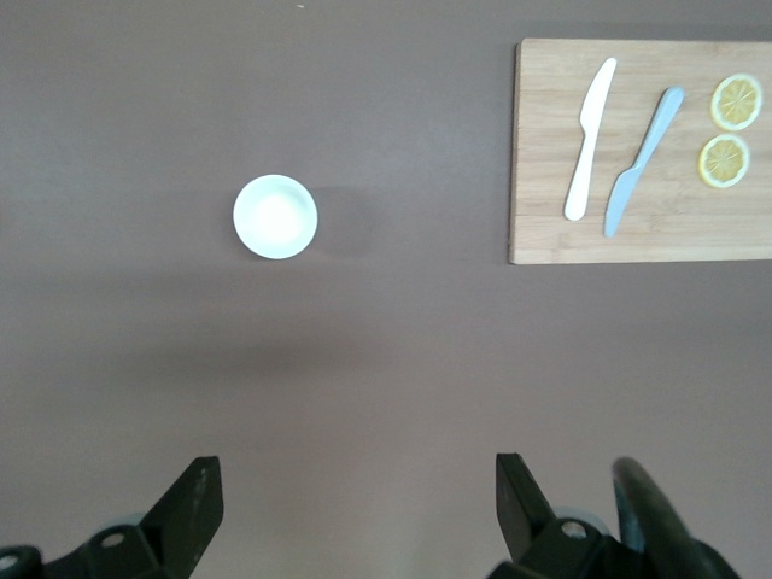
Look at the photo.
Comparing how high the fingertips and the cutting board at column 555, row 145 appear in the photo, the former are lower.
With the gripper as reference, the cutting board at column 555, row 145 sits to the right.
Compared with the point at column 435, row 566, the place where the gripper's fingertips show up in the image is higher.
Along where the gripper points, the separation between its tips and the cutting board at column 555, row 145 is 0.361 meters.
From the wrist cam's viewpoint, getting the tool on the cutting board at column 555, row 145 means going up.
